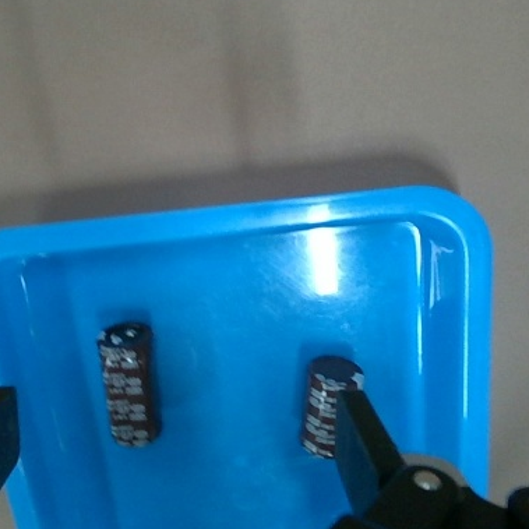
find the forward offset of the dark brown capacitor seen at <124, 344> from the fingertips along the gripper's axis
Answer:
About 4.4 in along the axis.
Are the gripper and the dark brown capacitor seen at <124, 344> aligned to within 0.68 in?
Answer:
Nope.
